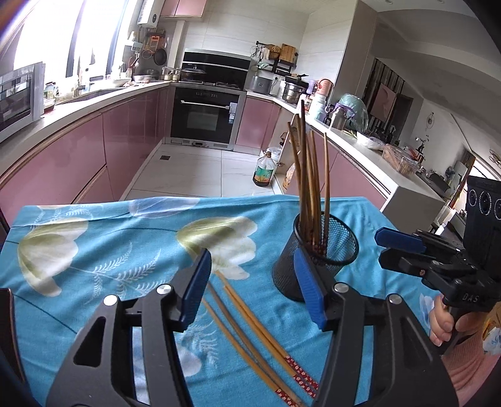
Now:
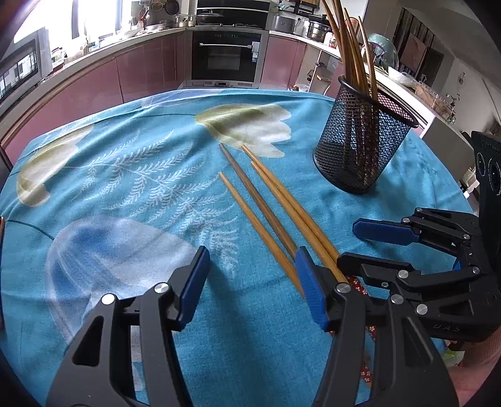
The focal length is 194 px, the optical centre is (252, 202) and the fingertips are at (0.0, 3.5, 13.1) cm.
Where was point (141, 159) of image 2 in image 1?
[139, 277]
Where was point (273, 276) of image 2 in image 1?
[241, 366]
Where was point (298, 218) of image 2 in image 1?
[257, 330]
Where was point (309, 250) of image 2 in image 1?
[264, 349]
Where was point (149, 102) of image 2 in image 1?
[136, 208]
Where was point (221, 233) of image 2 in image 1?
[205, 342]
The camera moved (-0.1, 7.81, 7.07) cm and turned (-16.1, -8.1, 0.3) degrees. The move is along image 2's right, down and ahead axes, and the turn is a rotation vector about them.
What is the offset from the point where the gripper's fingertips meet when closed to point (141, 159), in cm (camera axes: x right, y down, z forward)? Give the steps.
Match in image 1: (139, 277)
Lens distortion: too large to triangulate
Estimated depth ≈ 16.7 cm
Right of the camera ≈ -11.1 cm
Down from the camera ≈ -4.3 cm
Offset = (right, down, depth) - fingertips = (-11.1, -4.3, 16.7) - (0.0, 3.5, 13.1) = (-11.1, -7.8, 3.6) cm
Between the fingers? no
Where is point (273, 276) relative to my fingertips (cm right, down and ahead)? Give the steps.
Match in image 1: (241, 366)
Lens distortion: too large to triangulate
Estimated depth ≈ 12.3 cm
Right of the camera ≈ 1.4 cm
Down from the camera ≈ 5.0 cm
Offset = (right, down, depth) - fingertips = (1.4, 5.0, 12.3) - (0.0, 3.5, 13.1) = (1.4, 1.5, -0.8) cm
Between the fingers? maybe
